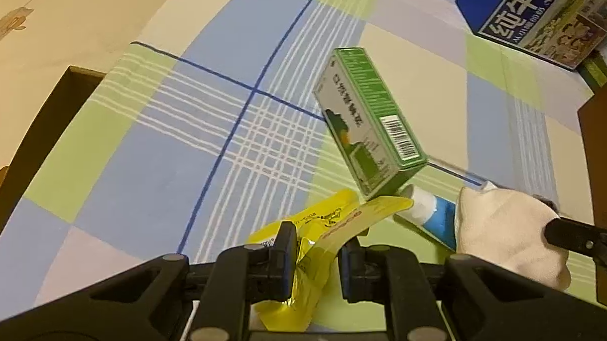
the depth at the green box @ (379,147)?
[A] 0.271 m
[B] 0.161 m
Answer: [A]
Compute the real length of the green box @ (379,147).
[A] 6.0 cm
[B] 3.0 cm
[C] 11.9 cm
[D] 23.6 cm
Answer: [C]
